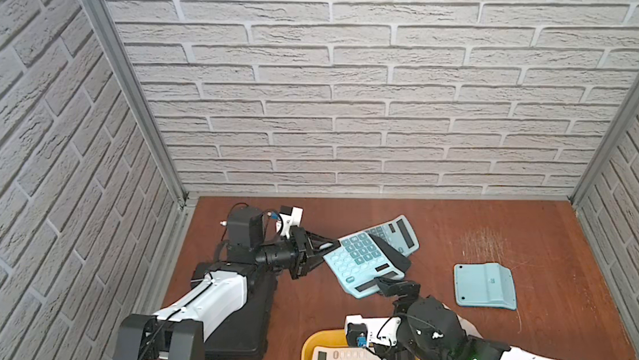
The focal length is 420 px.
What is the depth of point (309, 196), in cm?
124.8
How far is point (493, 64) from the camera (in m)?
0.956
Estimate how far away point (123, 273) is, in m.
0.979
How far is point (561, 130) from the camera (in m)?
1.095
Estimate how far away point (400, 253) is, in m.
1.070
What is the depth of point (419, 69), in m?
0.968
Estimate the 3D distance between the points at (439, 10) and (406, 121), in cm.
27.5
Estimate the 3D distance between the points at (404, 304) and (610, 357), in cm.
56.7
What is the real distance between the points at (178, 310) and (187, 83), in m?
0.677
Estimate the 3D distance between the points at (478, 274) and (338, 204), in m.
0.440
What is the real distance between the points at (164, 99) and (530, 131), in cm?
93.5
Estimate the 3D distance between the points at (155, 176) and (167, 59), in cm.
32.4
